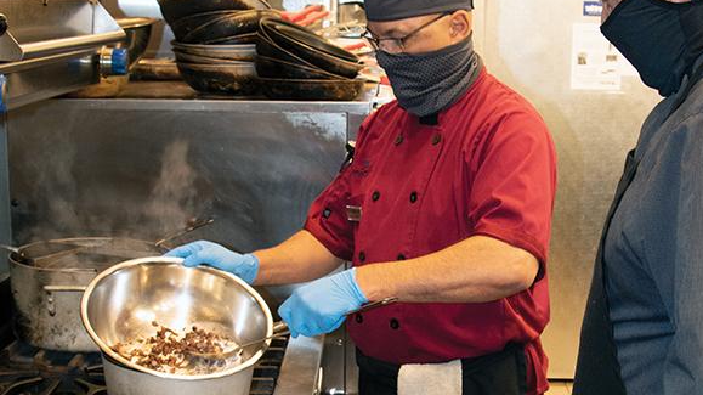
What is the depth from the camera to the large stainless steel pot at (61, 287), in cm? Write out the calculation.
Edges: (0, 247), (162, 247)
Actual span across the view ≈ 33.2 cm
Span in pixels = 162 − 0 = 162 px
Focal length ≈ 920 px
Distance = focal length × actual span ÷ span in pixels = 920 × 33.2 ÷ 162 = 188.5 cm
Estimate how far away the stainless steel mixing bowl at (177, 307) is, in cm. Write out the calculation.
Edges: (83, 318), (271, 313)
Actual span across the view ≈ 36.3 cm
Span in pixels = √((271 − 83)² + (318 − 313)²) = 188 px
Distance = focal length × actual span ÷ span in pixels = 920 × 36.3 ÷ 188 = 177.6 cm
